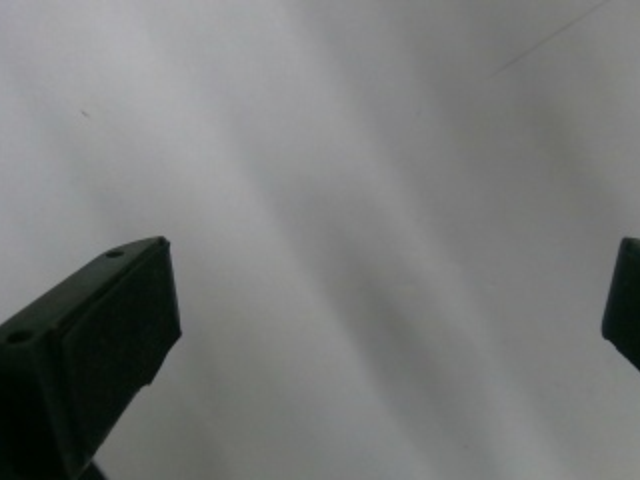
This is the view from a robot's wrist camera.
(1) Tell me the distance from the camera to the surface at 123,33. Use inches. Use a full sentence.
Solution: The surface at 123,33 has a depth from the camera of 6.5 inches.
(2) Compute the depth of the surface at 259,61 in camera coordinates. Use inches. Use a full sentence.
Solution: Relative to the camera, the surface at 259,61 sits at a depth of 6.4 inches.
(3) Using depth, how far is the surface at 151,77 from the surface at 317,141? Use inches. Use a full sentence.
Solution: A straight line from the surface at 151,77 to the surface at 317,141 would be 2.6 inches long.
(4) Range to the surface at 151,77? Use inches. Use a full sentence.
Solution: The surface at 151,77 lies at roughly 6.5 inches from the camera.
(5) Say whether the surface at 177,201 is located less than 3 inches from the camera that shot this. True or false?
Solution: false
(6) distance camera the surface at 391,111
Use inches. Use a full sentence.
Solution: The photo places the surface at 391,111 at a depth of 6.3 inches.
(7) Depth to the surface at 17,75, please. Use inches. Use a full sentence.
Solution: The surface at 17,75 lies at roughly 6.6 inches from the camera.
